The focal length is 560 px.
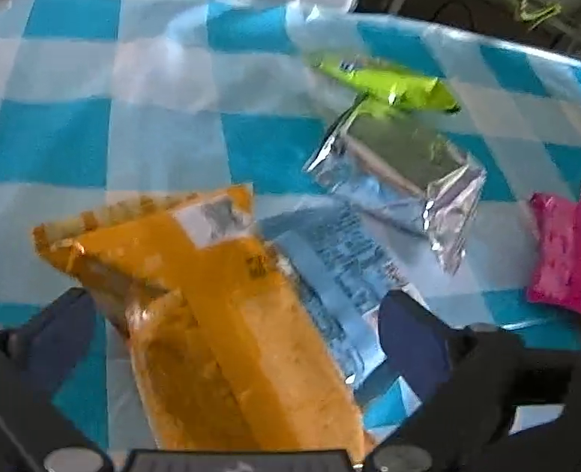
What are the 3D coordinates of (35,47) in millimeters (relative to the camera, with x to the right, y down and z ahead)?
(-139, -101, 271)

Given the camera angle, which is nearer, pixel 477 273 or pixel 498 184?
pixel 477 273

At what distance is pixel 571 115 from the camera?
40.0cm

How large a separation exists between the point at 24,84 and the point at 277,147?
0.440 ft

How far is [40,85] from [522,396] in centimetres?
25.7

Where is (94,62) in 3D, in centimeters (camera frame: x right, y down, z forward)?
(-10.4, -9.1, 27.5)

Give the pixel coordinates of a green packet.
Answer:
[387, 87]

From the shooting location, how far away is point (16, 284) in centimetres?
19.5

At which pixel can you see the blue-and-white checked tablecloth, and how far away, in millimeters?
[65, 143], 238 millimeters

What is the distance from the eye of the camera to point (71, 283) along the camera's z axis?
202 mm

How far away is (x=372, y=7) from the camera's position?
63.2cm

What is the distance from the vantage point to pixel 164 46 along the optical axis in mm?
297

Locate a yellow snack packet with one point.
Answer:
(215, 323)

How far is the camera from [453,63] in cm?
38.4

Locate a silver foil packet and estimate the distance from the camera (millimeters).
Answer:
(402, 158), 253 millimeters

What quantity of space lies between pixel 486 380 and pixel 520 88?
372 millimetres

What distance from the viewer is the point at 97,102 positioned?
0.258m

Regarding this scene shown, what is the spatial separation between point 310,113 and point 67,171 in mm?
134

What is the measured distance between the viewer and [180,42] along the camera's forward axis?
0.304 metres

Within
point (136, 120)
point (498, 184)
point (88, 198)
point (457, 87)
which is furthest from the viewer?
point (457, 87)

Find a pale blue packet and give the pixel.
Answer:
[342, 263]

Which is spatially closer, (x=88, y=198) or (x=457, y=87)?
(x=88, y=198)
